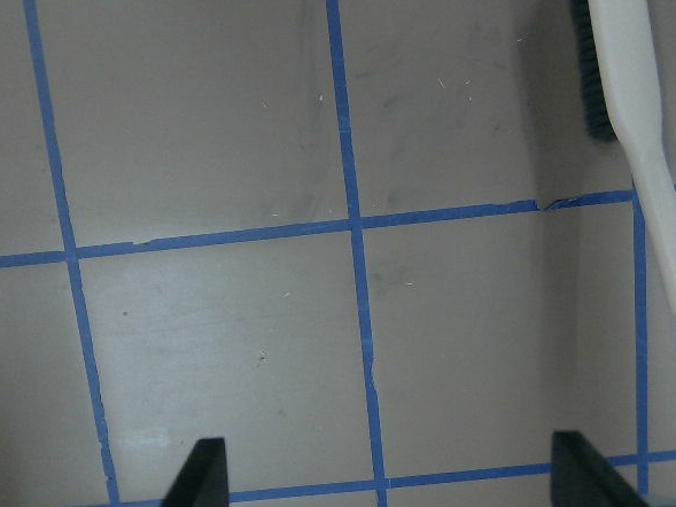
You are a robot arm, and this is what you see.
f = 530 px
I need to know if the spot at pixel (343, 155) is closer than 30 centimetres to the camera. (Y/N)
N
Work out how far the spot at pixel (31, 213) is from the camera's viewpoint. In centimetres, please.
45.4 centimetres
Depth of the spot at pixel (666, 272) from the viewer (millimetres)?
368 millimetres
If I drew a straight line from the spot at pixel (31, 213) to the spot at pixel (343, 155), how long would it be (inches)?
10.6 inches
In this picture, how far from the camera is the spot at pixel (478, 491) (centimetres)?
48.5 centimetres
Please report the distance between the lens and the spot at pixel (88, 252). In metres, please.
0.458 metres
